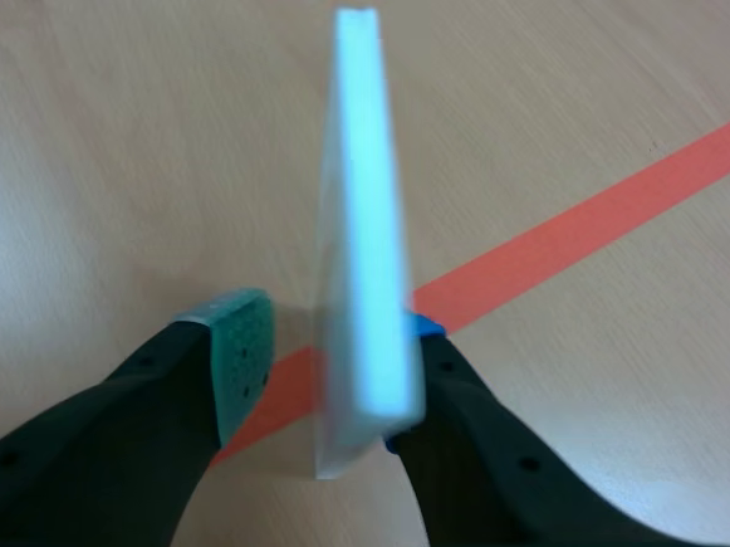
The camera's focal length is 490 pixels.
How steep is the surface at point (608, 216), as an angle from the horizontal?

Roughly 1°

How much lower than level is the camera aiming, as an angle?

Roughly 63°

